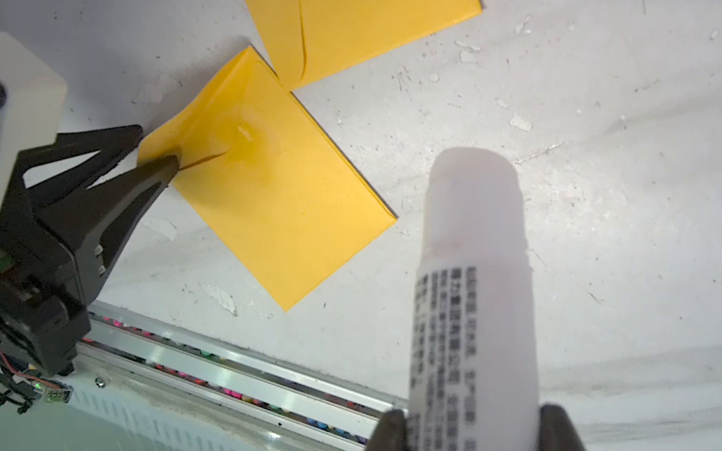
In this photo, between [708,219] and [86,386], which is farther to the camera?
[86,386]

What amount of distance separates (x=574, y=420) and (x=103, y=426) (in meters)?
0.429

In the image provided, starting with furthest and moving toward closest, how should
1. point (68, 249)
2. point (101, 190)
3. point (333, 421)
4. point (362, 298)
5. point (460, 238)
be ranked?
point (333, 421)
point (362, 298)
point (101, 190)
point (68, 249)
point (460, 238)

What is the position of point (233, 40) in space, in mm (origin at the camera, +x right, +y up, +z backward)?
(-62, 88, -249)

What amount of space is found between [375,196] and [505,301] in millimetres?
167

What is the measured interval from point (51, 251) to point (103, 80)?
0.113 metres

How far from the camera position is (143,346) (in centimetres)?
42.3

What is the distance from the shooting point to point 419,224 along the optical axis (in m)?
0.247

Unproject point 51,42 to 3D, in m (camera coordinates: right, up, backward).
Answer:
(-0.174, 0.101, -0.311)

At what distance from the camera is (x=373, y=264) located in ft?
0.897

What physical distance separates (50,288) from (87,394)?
0.967 feet

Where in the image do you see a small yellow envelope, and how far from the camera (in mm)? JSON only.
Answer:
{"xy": [278, 193], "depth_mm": 281}

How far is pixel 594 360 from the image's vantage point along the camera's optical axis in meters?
0.233

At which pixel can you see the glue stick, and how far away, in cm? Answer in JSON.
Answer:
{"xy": [473, 264], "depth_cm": 9.0}

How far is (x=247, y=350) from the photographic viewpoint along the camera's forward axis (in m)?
0.369

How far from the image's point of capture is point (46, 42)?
31.2 centimetres

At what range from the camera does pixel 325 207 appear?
26.9cm

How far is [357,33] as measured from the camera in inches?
8.41

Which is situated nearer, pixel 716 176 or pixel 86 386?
pixel 716 176
